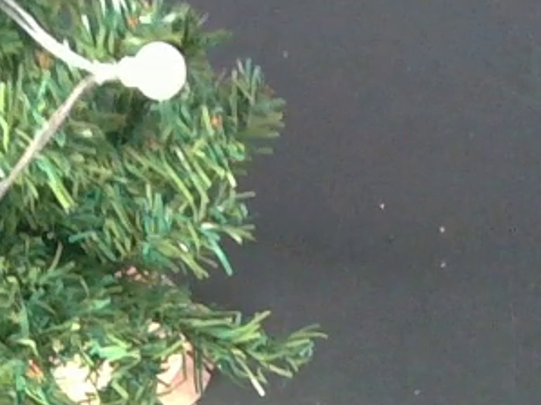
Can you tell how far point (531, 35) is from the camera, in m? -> 0.518 m
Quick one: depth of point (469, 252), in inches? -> 17.8 in
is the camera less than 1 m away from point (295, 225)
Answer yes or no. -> Yes
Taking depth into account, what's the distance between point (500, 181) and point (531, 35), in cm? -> 11.7 cm
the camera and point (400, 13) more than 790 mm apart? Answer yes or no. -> No
